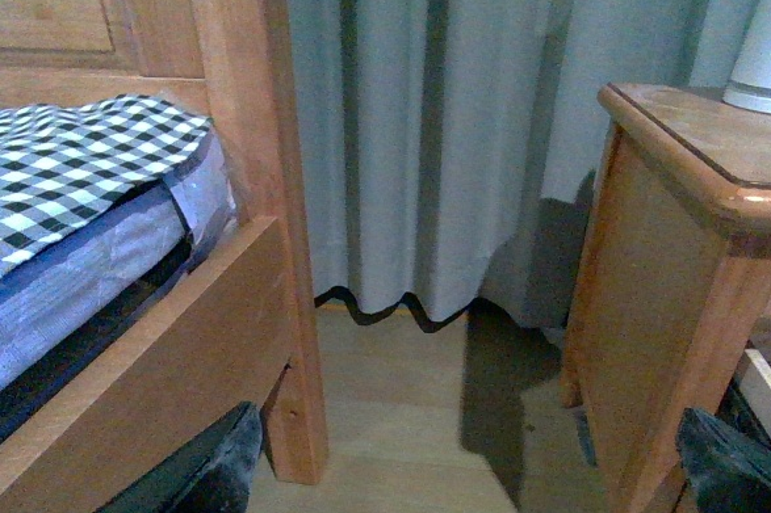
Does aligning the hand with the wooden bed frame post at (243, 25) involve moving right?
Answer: no
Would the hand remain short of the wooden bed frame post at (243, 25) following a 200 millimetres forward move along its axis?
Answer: yes
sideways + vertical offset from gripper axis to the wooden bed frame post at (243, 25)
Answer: left by 140 millimetres, up by 62 millimetres
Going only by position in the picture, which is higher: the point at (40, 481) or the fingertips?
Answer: the fingertips
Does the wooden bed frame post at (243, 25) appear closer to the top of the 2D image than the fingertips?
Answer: yes
